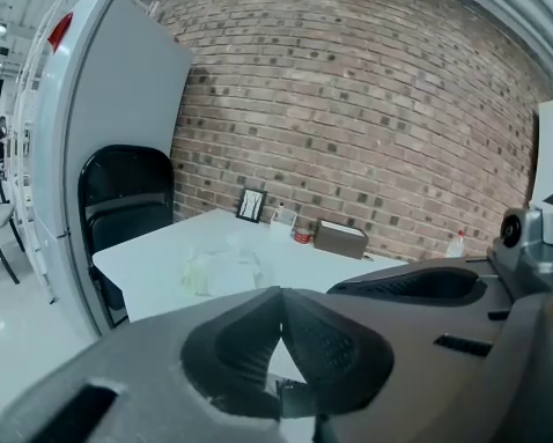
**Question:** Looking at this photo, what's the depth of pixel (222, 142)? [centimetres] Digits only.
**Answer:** 76.4

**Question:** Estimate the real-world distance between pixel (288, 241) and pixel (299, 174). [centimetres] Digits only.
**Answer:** 29.2

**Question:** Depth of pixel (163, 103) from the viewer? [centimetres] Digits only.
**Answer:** 58.9

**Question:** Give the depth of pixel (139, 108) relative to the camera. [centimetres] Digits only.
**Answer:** 49.4

